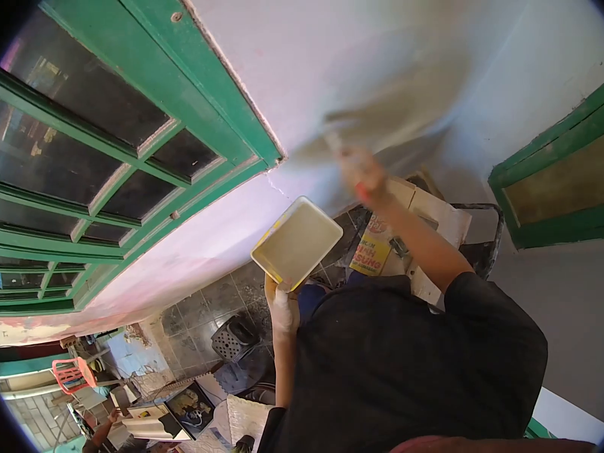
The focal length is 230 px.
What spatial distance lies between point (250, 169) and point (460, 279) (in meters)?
0.496

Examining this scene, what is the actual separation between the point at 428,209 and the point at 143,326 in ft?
7.774

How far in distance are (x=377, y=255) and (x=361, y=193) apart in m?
0.328

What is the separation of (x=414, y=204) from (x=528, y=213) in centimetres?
54.0

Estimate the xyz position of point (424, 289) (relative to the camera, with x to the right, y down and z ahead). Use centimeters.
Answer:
(38.6, 20.1, 64.3)

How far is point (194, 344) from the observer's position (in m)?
1.536

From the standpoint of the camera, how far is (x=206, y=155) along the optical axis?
16.96 inches

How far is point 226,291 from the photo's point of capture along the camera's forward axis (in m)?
1.558

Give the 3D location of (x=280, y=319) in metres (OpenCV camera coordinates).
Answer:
(-0.044, 0.179, 0.424)

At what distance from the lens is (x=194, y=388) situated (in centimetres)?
111.6

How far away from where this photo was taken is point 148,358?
1652mm

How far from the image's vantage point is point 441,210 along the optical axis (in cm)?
67.2

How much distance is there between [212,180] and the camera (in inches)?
19.29

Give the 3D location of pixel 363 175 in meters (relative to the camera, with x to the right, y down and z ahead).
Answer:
(0.115, -0.096, 0.416)

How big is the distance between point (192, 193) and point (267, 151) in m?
0.200

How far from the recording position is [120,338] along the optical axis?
5.787ft

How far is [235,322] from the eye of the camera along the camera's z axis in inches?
54.28
